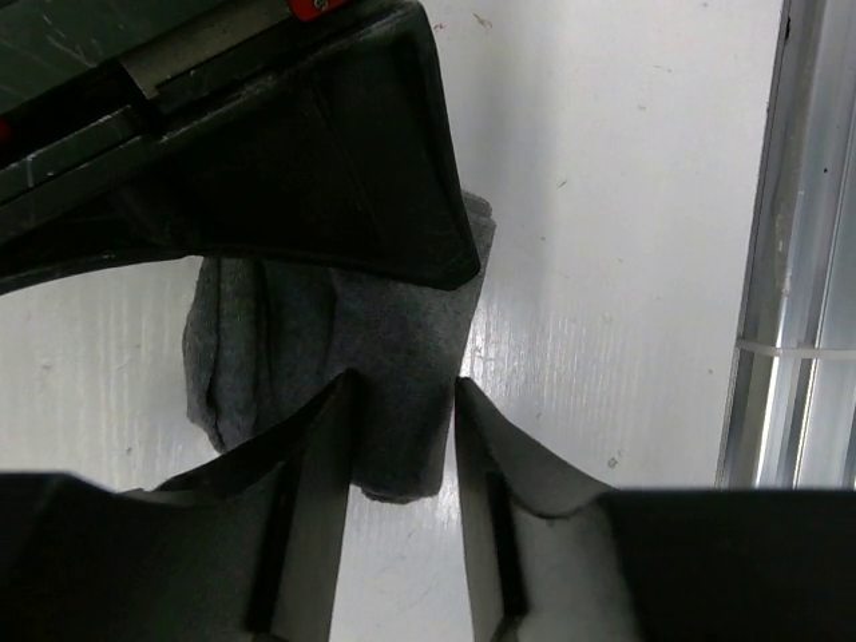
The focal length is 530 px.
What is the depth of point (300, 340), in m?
0.157
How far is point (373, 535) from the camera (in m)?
0.186
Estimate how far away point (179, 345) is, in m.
0.168
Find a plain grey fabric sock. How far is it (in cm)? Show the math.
Position in the image: (274, 328)
Edges: (194, 298), (462, 355)
Size in pixels = sqrt((462 - 194)**2 + (355 - 298)**2) = 274 px
Real size ~ 8.1 cm
Distance from the camera = focal length * real size / size in pixels = 530 * 8.1 / 274 = 15.7 cm
